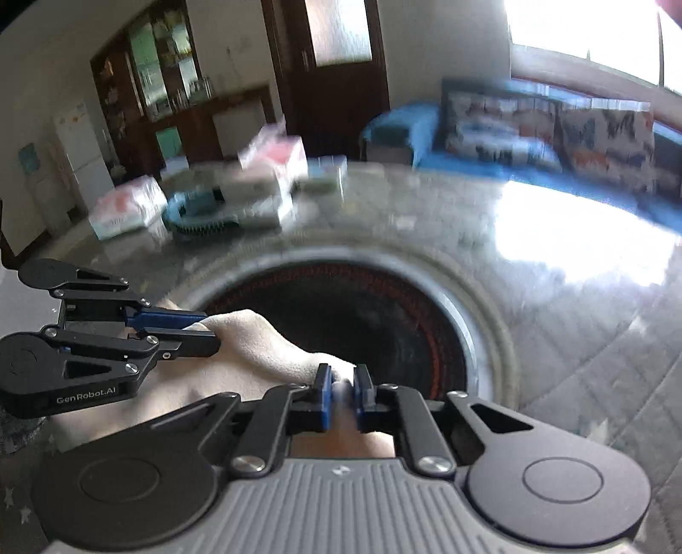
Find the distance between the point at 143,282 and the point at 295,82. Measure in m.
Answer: 2.45 m
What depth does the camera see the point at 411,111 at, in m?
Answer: 1.36 m
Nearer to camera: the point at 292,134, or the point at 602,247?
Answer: The point at 602,247
